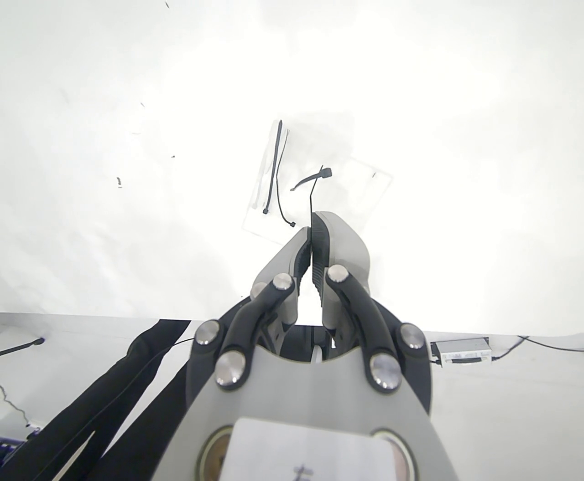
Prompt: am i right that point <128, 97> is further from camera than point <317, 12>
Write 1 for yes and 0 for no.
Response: 1

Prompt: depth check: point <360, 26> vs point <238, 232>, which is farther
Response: point <238, 232>

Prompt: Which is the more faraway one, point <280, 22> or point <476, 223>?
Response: point <476, 223>

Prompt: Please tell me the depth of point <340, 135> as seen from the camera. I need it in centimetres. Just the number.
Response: 17.2

